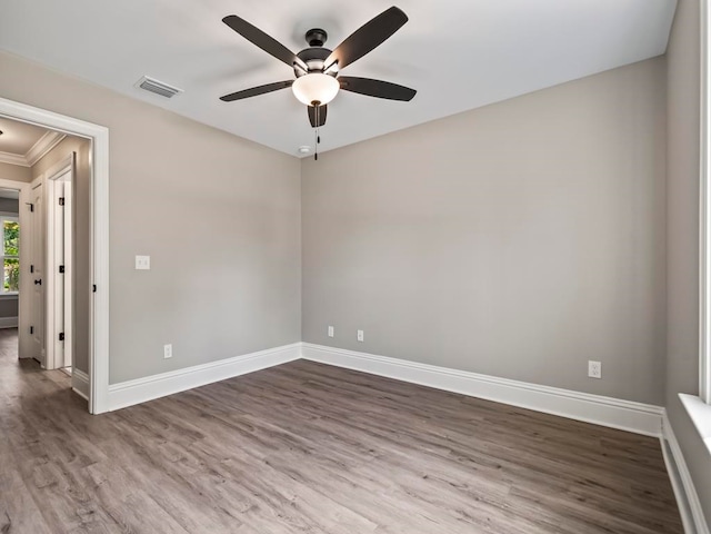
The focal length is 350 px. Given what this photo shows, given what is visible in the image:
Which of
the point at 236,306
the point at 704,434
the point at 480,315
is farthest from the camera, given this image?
the point at 236,306

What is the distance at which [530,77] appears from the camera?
2.61 meters

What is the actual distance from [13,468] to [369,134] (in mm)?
3684

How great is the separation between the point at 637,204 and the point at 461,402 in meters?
1.95

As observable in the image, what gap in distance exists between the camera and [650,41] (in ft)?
7.21

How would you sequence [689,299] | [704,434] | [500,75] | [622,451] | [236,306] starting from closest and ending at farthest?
1. [704,434]
2. [689,299]
3. [622,451]
4. [500,75]
5. [236,306]

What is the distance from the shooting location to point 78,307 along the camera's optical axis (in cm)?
319

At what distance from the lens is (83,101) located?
106 inches

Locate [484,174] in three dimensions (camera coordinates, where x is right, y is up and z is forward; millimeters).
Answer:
(1125, 806, 3076)

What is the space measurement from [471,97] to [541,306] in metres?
1.79

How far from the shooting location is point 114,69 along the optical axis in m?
2.52

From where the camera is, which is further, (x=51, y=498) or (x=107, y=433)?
(x=107, y=433)

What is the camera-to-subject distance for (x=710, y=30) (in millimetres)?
1380

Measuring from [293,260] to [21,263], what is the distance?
11.4 feet

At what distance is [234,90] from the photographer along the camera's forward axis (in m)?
2.81

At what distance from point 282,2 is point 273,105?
46.1 inches

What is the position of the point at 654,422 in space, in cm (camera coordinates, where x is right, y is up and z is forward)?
(197, -102, 233)

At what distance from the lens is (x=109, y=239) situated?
281 centimetres

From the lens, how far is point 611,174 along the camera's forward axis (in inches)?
98.5

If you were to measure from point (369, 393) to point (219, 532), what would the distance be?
184cm

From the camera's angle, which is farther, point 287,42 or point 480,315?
point 480,315

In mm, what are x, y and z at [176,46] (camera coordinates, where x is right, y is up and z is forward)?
(-1143, 1405, 2256)

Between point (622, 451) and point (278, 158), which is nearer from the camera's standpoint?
point (622, 451)
